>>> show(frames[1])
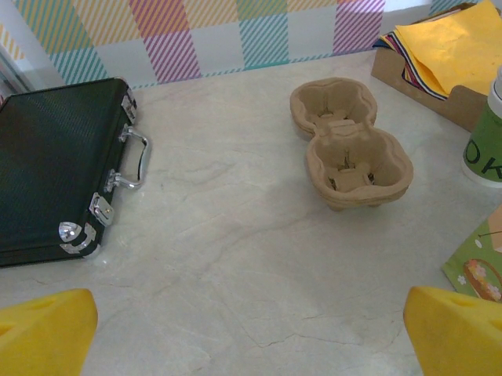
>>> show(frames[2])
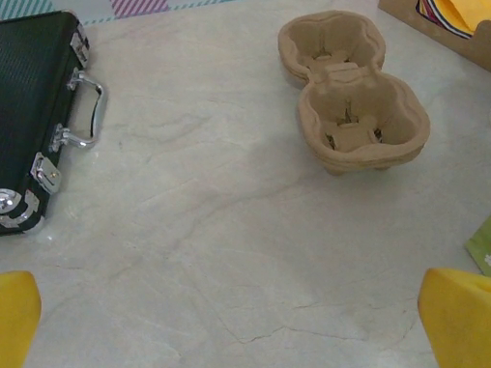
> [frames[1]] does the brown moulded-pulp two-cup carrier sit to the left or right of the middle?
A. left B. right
B. right
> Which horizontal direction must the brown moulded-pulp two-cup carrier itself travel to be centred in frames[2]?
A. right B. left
B. left
